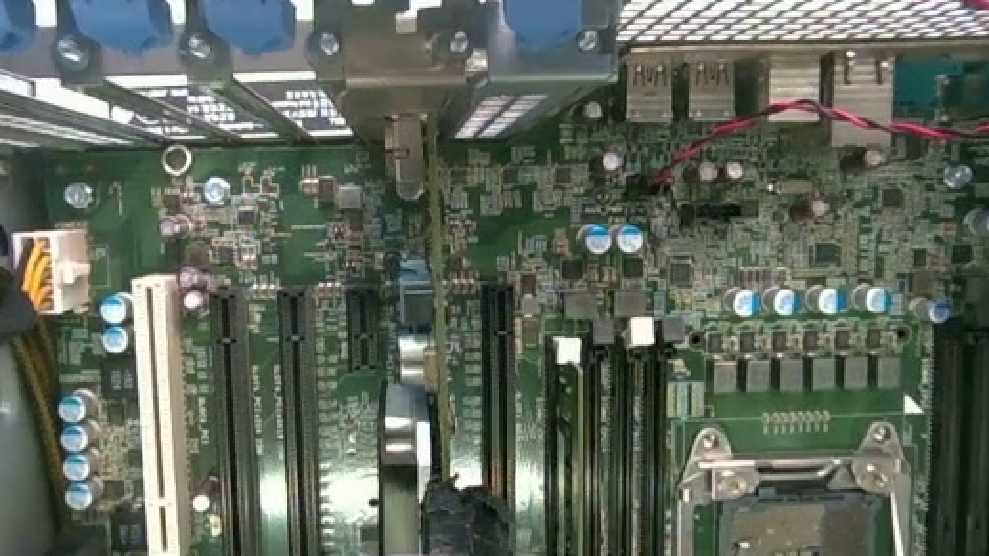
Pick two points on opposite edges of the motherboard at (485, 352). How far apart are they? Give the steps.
Actual size: about 27.3 cm
Opposite edges: (59, 337), (931, 369)
Size in the image = sqrt((931 - 59)^2 + (369 - 337)^2) = 873 px
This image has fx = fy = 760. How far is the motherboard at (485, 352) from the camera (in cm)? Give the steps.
Depth = focal length * actual size / size in the image = 760 * 27.3 / 873 = 23.8 cm
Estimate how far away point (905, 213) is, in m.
0.233
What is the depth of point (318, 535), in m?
0.236
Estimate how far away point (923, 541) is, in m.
0.243
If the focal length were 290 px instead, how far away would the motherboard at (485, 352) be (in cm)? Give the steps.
Depth = focal length * actual size / size in the image = 290 * 27.3 / 873 = 9.1 cm
